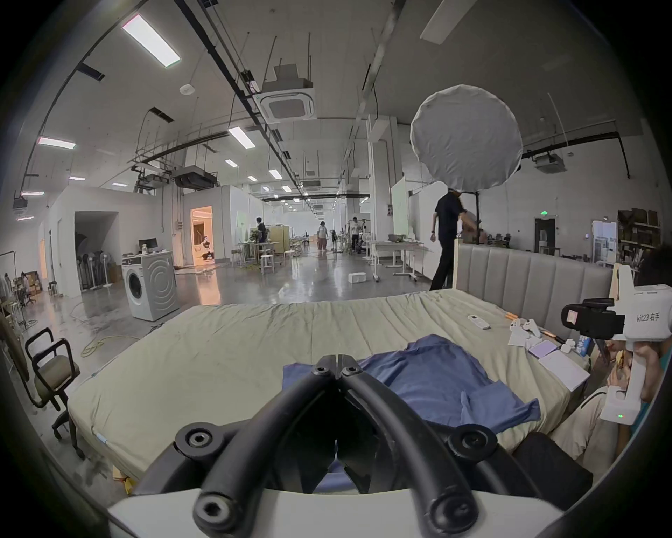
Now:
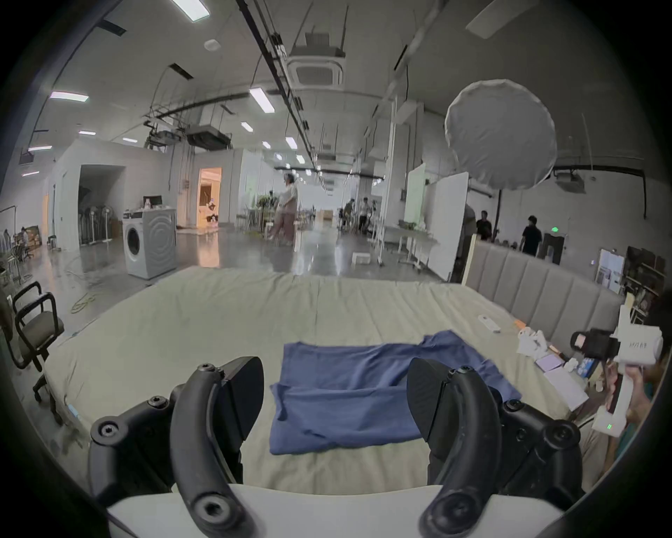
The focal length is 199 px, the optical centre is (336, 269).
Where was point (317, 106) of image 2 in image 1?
[295, 135]
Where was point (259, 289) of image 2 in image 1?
[258, 321]
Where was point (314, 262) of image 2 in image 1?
[314, 287]
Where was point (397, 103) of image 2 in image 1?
[370, 122]
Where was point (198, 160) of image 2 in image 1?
[188, 201]
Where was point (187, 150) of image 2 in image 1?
[176, 192]
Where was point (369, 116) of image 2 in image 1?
[347, 137]
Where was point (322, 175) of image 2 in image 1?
[310, 201]
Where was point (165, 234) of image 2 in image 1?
[165, 276]
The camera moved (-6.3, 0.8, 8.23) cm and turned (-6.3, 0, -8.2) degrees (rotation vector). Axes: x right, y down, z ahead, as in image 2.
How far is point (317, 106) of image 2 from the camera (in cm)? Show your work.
Match in image 1: (295, 135)
Lens distortion: too large to triangulate
Estimated depth ≈ 600.2 cm
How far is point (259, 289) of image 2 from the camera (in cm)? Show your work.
Match in image 1: (258, 321)
Lens distortion: small
Corrected for the turn = (258, 321) rotated by (6.3, 0, 8.2) degrees = (255, 287)
Disparity in x = 255 - 259 = -4 px, too small to triangulate
Estimated depth ≈ 91.5 cm
